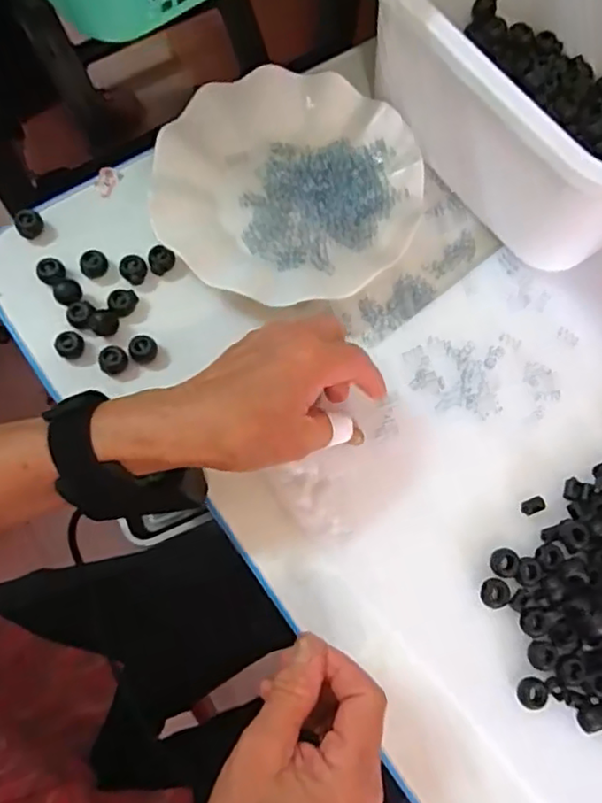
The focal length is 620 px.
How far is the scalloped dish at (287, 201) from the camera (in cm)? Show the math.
Endpoints: (150, 186), (424, 186)
Real size ≈ 19.5 cm
Apparent size = 424 - 150 = 274 px
Depth = focal length · real size / apparent size = 620 · 19.5 / 274 = 44.1 cm
